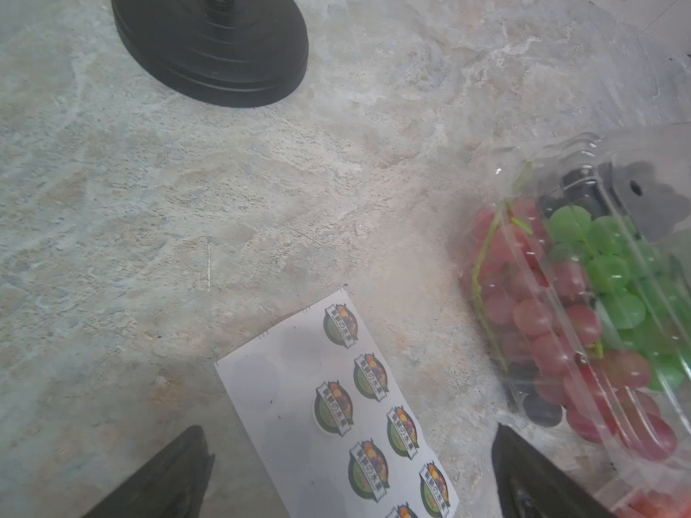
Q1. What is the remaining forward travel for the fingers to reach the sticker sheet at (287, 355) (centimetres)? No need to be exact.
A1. Approx. 5 centimetres.

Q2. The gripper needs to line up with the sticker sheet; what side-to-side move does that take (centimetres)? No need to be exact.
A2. Probably 3 centimetres left.

